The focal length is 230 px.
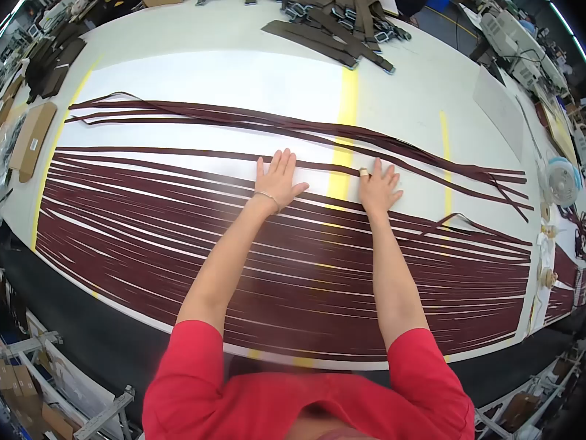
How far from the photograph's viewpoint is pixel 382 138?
50.3cm

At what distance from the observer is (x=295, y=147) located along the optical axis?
0.485m

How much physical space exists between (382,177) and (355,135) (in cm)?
12.1

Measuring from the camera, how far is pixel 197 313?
27.9 cm

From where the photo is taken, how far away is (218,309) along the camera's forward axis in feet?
0.997

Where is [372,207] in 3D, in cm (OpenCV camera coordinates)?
(16.1, -2.5, 43.6)

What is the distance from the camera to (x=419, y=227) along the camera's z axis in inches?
18.90

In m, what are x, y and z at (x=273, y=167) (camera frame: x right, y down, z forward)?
(-0.040, -0.111, 0.467)

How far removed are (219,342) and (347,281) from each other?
0.296 m

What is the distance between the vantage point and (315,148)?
1.606ft

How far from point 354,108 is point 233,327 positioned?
60.4cm

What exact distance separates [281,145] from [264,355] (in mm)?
478

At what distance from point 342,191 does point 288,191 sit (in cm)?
12.1

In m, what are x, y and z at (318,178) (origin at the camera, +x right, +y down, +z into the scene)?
(0.056, -0.090, 0.490)

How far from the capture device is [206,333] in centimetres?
24.8

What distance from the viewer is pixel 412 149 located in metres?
0.500

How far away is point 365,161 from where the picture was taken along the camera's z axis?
1.620ft
